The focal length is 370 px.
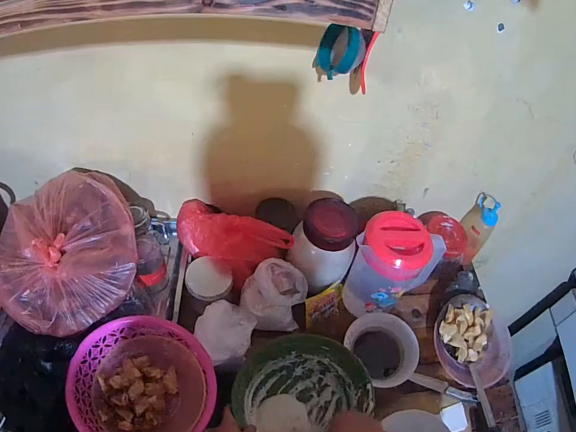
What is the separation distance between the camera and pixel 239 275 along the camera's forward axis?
2.290ft

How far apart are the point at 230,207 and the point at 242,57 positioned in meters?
0.352

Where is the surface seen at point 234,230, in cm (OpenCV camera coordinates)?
(-9.4, 2.5, 64.3)

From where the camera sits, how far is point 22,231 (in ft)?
1.751

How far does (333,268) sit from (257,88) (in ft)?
1.216

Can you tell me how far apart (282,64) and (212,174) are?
288 mm

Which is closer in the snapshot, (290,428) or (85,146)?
(290,428)

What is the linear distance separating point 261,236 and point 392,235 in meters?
0.234

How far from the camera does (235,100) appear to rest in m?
0.615

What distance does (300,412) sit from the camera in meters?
0.614

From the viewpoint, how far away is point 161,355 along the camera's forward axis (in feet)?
2.013

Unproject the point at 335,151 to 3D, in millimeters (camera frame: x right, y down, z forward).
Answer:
(94, -126, 711)

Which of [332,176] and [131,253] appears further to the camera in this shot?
[332,176]

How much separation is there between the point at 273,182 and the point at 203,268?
9.01 inches

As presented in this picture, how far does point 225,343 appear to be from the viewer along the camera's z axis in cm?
56.5

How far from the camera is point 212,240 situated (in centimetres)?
66.6

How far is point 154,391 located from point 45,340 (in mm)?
217

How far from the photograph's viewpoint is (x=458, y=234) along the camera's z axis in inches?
31.17

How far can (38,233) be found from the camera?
0.546 meters

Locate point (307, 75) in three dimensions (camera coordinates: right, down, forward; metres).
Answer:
(0.035, -0.231, 0.576)

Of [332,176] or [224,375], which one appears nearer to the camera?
[224,375]
